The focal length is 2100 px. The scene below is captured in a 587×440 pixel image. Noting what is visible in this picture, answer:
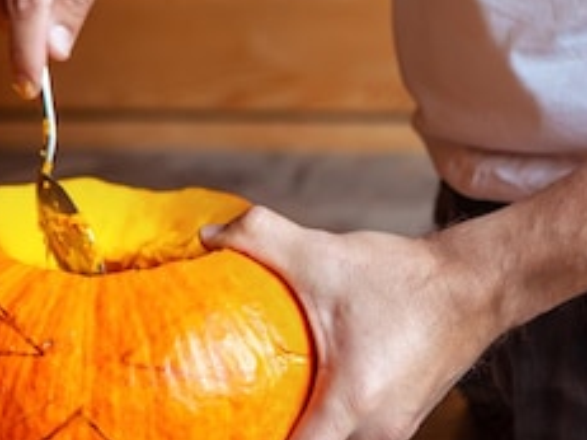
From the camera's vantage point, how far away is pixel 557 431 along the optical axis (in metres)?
1.17

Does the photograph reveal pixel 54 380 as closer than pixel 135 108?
Yes

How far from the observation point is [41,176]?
3.68 feet

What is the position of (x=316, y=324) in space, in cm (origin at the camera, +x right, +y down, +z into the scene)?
(1, 5, 105)

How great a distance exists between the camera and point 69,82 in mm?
1978

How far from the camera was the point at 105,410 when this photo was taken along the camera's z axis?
1.02 metres

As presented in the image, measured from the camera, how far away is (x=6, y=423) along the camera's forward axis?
103cm

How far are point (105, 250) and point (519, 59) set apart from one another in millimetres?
248

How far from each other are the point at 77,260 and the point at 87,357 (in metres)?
0.11

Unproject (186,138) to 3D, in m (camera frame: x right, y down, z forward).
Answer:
(-0.10, -0.08, 2.00)

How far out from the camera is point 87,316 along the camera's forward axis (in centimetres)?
103

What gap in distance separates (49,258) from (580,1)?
0.32m

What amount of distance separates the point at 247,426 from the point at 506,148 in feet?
0.79

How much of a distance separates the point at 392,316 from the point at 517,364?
0.18m

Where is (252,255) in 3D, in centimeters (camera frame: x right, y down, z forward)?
(-2, 2, 106)

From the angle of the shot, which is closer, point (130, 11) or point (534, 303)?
point (534, 303)

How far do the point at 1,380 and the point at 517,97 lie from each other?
32cm

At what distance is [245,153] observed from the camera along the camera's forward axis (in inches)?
78.3

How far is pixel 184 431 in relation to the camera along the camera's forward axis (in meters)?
1.02

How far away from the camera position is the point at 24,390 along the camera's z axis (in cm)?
102

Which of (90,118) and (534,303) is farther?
(90,118)
